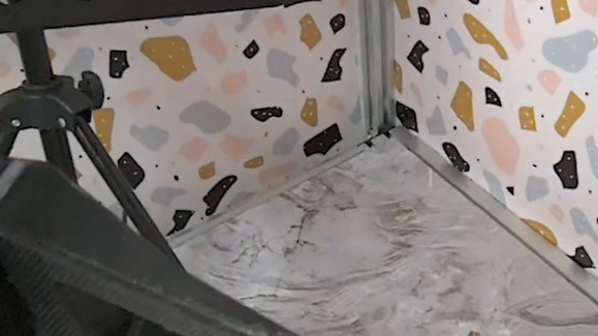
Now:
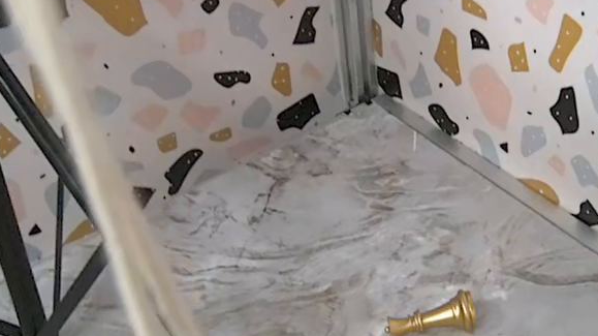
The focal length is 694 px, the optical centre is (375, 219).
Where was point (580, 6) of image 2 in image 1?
[585, 87]
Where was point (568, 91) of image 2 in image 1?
[570, 154]
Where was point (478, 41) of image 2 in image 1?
[492, 98]
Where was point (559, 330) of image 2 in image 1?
out of view
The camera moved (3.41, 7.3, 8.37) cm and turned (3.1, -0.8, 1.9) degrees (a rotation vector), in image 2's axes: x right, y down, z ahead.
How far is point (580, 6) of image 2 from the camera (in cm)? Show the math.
Match in image 1: (585, 87)
Lens distortion: small, but non-square pixels can throw off triangulation
Estimated depth: about 54.8 cm
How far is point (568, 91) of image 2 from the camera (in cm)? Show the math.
Match in image 1: (570, 154)
Lens distortion: small, but non-square pixels can throw off triangulation
Estimated depth: about 59.2 cm
